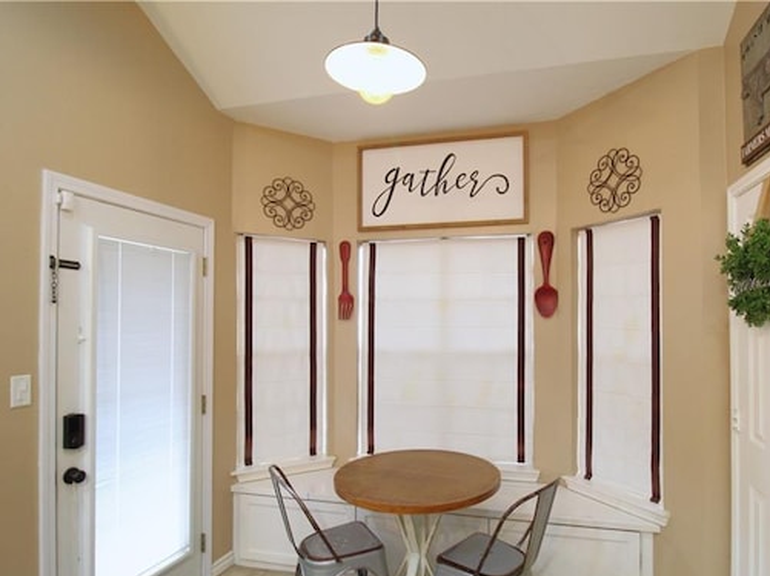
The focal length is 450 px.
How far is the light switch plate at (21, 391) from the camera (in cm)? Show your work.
Edge pixels: (20, 374), (20, 407)
Real size ≈ 12.6 cm
Size in the image = 407 − 374 = 33 px
Distance = focal length × real size ÷ size in the image = 450 × 12.6 ÷ 33 = 171.8 cm
